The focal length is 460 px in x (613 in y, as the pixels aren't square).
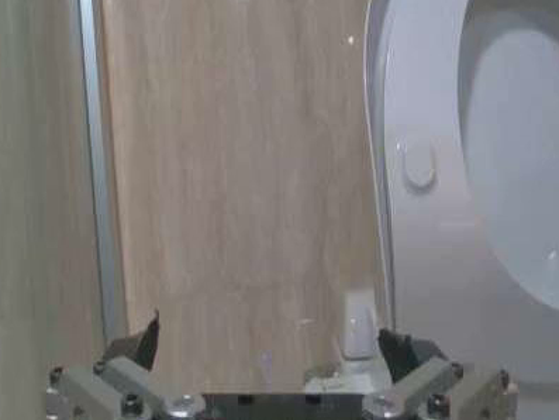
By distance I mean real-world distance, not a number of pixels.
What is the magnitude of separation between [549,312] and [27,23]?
0.690 m

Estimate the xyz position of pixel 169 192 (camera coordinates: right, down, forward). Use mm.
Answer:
(-196, -23, 793)

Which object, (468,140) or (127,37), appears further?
(127,37)

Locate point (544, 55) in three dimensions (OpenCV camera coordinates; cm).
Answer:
(32.0, -14.1, 56.9)

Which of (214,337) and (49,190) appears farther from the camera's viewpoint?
(214,337)

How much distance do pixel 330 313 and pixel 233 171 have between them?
24.9 centimetres

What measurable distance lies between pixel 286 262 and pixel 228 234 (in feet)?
0.347

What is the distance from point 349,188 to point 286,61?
0.666 ft

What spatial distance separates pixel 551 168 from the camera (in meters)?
0.553

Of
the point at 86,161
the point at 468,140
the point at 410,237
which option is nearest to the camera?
the point at 410,237

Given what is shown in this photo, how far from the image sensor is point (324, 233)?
798 millimetres

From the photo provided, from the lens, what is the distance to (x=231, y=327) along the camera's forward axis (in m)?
0.775

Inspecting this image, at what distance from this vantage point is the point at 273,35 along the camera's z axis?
81.8cm

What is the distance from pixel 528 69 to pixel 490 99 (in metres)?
0.056

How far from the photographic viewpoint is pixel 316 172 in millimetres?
800

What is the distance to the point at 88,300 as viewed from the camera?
2.334ft

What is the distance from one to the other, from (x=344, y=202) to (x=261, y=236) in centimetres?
15.0

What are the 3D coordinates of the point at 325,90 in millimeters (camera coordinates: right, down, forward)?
(78, -157, 809)

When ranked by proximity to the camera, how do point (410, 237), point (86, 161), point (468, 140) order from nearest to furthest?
point (410, 237)
point (468, 140)
point (86, 161)

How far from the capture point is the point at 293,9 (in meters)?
0.821

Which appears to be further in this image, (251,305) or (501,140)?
(251,305)

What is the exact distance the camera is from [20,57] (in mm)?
579

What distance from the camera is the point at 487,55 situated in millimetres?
566
